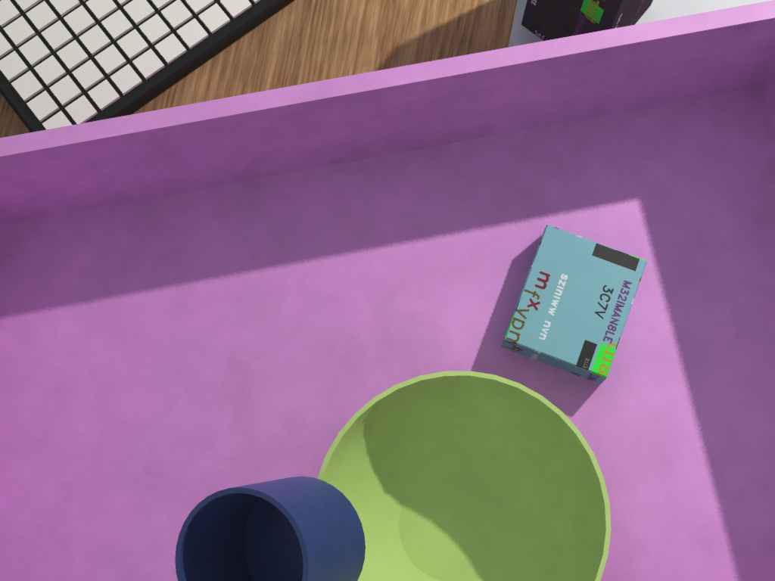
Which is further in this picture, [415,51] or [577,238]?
[415,51]

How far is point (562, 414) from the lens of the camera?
2.568 ft

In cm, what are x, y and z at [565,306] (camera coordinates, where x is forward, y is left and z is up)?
(84.6, -11.7, -1.1)

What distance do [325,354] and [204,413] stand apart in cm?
8.9

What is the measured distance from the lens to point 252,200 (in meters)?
0.887

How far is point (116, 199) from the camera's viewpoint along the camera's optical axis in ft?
2.874

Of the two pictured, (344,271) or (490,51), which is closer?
(490,51)

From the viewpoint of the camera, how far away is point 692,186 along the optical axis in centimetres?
89.4

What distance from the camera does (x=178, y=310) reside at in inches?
34.13

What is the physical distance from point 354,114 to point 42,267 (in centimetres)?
24.1

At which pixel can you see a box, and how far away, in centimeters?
(574, 304), 84.6 centimeters

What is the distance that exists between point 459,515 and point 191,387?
0.195 metres

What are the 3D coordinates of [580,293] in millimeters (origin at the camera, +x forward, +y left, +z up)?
(848, -127, -2)

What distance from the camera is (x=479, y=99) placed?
0.832 meters

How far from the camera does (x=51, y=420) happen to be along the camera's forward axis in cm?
84.7

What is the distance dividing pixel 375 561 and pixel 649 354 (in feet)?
0.753

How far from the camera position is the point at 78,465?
33.06 inches

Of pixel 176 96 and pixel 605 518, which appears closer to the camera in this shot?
pixel 605 518
